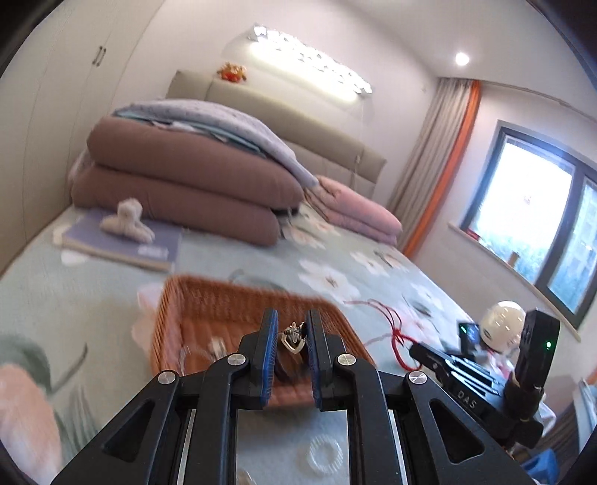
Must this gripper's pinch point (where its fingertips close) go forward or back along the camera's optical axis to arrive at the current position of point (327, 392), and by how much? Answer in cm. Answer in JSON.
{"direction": "back", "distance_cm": 6.7}

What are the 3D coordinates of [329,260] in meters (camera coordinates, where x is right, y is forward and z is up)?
(0.121, 0.788, -0.020)

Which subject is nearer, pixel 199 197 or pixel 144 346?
pixel 144 346

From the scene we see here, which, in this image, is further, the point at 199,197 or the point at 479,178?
the point at 479,178

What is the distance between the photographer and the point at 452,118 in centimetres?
159.0

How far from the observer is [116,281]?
0.968ft

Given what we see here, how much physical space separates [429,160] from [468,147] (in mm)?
471

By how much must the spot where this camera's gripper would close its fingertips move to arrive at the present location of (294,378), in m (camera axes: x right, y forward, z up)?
(0.000, 0.135, -0.123)

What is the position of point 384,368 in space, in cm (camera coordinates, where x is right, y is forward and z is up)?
(17.7, 39.1, -22.2)

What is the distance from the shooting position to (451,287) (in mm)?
1662

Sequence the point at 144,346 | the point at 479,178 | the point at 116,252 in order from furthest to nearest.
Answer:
the point at 479,178 > the point at 116,252 > the point at 144,346

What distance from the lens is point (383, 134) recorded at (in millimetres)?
1904

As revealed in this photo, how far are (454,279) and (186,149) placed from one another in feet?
6.854

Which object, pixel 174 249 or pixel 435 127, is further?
pixel 435 127

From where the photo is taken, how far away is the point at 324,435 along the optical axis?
8.98 inches

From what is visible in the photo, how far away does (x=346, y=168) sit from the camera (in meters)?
1.807

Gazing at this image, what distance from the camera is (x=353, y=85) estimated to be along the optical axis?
154.3 cm

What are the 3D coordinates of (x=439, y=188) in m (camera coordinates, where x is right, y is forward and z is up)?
(1.367, 1.789, 0.621)

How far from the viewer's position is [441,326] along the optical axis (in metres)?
0.687

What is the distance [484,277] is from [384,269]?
48.47 inches

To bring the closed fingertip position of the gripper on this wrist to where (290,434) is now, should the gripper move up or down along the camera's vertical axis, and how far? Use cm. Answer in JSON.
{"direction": "down", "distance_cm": 18.1}

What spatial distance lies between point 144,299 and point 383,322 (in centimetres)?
54.0

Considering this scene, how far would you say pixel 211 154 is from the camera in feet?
1.653

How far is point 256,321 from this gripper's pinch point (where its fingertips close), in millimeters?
245

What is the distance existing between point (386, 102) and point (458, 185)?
1052 mm

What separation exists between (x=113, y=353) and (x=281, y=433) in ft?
0.743

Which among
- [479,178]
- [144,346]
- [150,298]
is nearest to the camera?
[144,346]
